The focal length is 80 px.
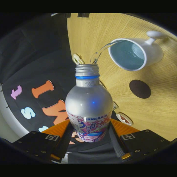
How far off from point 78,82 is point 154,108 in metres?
0.245

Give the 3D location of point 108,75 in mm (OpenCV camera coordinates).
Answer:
(79, -60, 315)

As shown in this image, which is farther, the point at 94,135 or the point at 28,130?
the point at 28,130

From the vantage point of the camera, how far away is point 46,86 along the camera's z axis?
2.110 ft

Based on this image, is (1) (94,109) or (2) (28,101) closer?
(1) (94,109)

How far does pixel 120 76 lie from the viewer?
0.836 ft

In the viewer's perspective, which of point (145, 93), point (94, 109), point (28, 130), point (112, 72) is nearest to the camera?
point (94, 109)

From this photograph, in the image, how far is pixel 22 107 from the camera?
0.583m

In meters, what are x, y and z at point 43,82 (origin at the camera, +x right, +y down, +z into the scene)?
(-0.395, -0.063, 0.637)

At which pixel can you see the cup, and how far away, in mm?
[133, 52], 131 mm

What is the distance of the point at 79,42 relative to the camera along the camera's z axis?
33.1cm

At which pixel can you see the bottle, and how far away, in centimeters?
(88,108), 8.0 centimeters

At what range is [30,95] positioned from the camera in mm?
607

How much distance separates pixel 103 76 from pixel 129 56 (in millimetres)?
221

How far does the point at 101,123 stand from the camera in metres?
0.091

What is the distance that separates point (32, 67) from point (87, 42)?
60.8cm

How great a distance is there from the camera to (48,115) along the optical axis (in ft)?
2.097

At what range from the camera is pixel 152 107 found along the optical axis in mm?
184

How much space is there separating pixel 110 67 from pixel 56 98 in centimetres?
56.2
